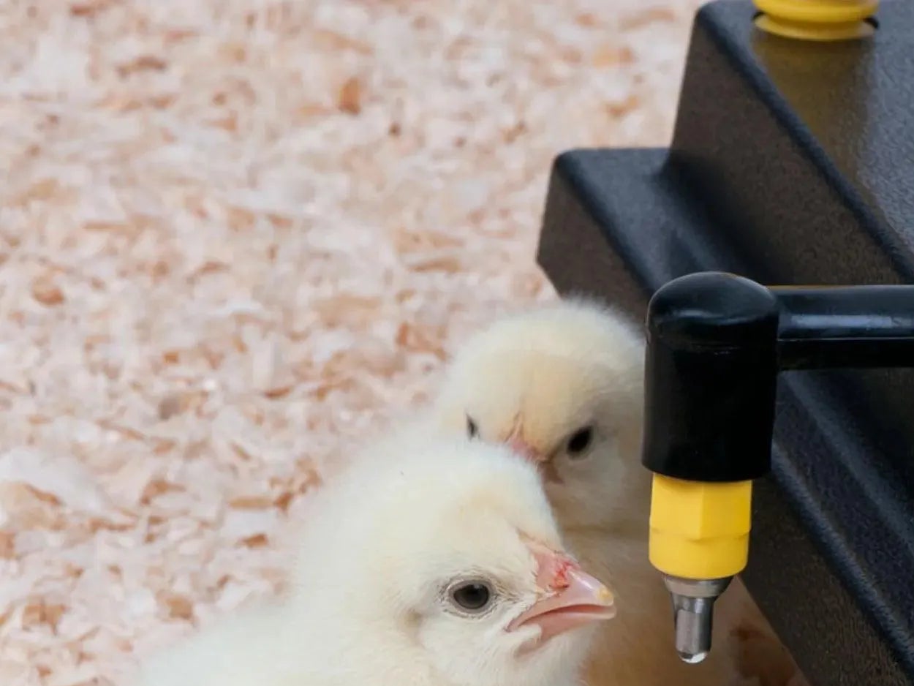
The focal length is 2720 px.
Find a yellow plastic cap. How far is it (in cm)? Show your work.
Pixel: (699, 528)
Edge pixels: (651, 513), (748, 543)
Size in pixels = sqrt((748 - 651)**2 + (543 - 513)**2) = 102 px
Actual size ~ 1.3 cm
Depth = focal length * actual size / size in pixels = 2720 * 1.3 / 102 = 34.7 cm
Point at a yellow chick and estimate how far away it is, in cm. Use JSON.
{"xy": [594, 498], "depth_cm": 43.2}
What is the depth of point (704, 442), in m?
0.336
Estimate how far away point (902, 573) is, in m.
0.382
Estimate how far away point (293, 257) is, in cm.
57.4
